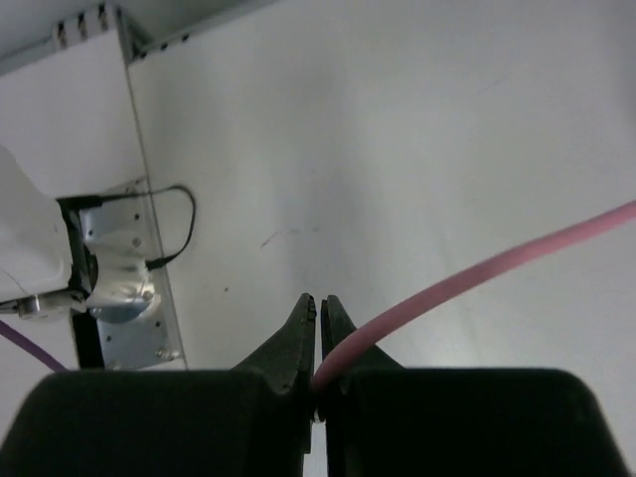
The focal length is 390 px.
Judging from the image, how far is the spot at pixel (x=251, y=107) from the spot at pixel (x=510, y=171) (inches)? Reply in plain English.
Straight line: 10.8 inches.
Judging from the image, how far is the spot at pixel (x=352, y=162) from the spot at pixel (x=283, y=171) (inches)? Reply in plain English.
Straight line: 2.8 inches.
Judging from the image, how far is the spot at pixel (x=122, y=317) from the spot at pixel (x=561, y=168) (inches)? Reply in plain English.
Straight line: 18.2 inches.
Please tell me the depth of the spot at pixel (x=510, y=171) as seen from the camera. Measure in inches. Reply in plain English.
It's 14.4 inches away.
